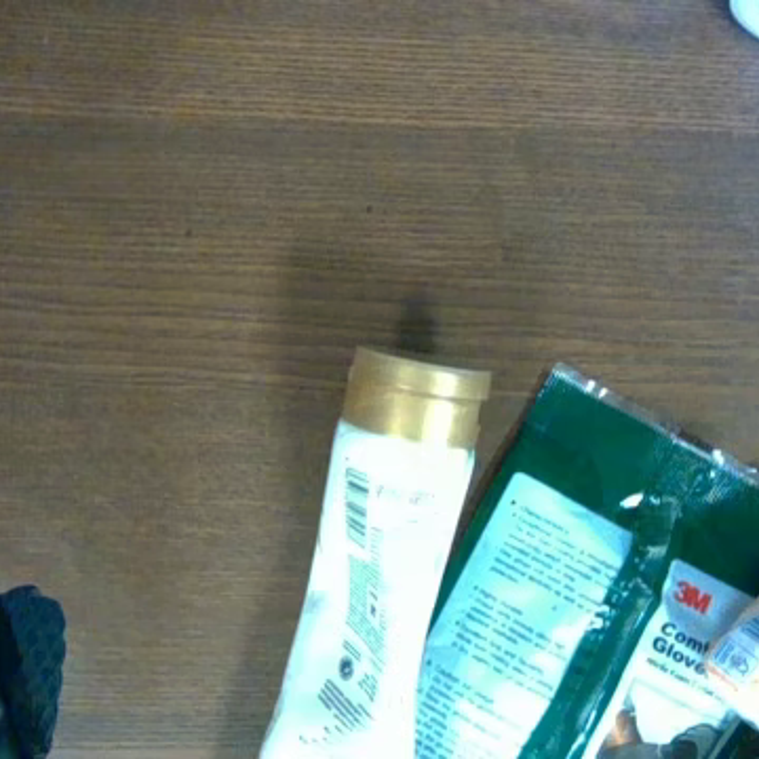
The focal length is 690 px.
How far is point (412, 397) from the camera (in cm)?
21.8
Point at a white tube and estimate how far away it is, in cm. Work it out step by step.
Location: (403, 456)
Endpoints: (314, 553), (440, 579)
Span in pixels = √((440 - 314)² + (579 - 553)²) = 129 px
Real span ≈ 4.3 cm
Depth = focal length × real span / span in pixels = 690 × 4.3 / 129 = 23.0 cm
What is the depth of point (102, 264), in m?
0.264
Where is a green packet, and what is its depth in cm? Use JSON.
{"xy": [627, 536], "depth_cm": 26.2}
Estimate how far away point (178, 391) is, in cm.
26.6
